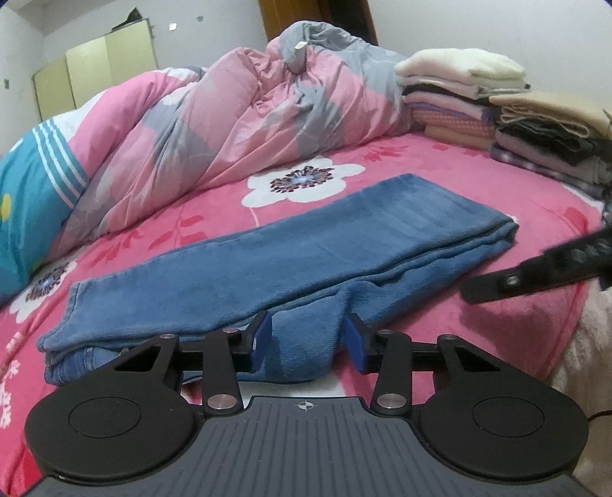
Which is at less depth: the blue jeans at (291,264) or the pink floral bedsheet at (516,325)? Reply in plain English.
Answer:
The pink floral bedsheet, I think.
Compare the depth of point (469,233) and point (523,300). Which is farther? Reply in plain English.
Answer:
It would be point (469,233).
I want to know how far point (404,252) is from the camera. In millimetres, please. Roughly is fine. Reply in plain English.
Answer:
Around 218 mm.
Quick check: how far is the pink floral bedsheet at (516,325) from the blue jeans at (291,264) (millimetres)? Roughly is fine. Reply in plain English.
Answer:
Estimated: 193 mm.
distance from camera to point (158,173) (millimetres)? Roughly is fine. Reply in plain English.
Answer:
519 mm or so.
